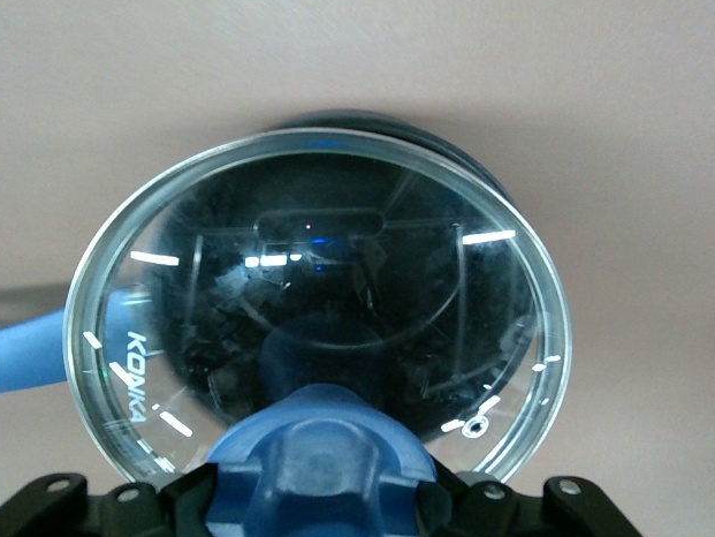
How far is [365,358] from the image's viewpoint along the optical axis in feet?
0.608

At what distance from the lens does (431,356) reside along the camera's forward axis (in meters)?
0.192

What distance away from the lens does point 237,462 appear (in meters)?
0.118

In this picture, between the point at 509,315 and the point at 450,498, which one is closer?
the point at 450,498

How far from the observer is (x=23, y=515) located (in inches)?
3.56

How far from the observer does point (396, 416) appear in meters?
0.184

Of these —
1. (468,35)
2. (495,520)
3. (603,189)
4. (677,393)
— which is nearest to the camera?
(495,520)

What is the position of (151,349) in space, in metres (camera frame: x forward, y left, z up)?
(0.177, 0.082, -0.032)

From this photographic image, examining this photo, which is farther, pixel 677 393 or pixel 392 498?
pixel 677 393

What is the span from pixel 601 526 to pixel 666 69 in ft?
0.793

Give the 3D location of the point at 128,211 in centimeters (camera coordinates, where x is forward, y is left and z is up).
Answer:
(14.9, 7.7, 1.9)

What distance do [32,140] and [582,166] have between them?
0.995 feet

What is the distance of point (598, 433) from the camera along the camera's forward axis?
341 mm

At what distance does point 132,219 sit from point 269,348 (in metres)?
0.070

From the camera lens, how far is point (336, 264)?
18.0 cm

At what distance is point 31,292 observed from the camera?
27.5cm

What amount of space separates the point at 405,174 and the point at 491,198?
33 millimetres

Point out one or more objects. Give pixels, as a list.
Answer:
- glass lid (333, 265)
